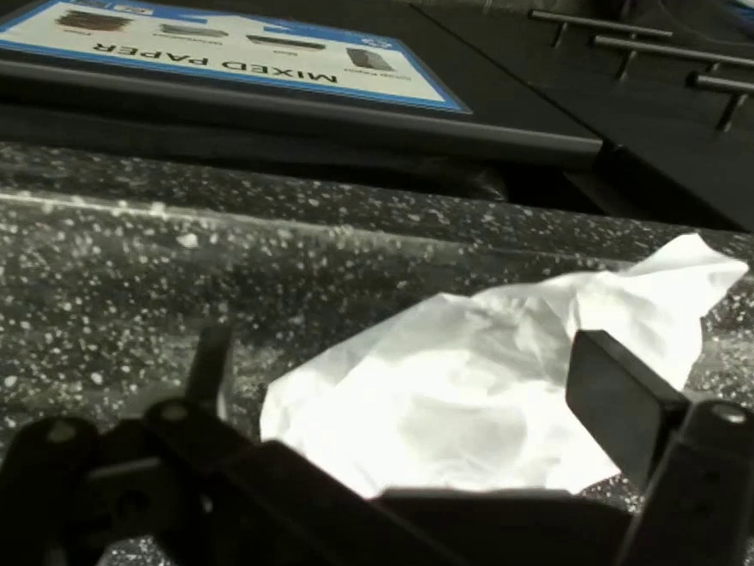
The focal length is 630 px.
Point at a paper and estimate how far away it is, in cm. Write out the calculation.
Pixel: (85, 25)
Edge pixels: (16, 15), (434, 78)
Size in pixels = sqrt((434 - 16)**2 + (78 - 15)**2) = 423 px
Physical size ~ 28.2 cm
Depth = focal length * physical size / size in pixels = 630 * 28.2 / 423 = 42.0 cm
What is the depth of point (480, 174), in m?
0.381
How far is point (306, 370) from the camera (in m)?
0.188
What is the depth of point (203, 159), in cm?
37.3
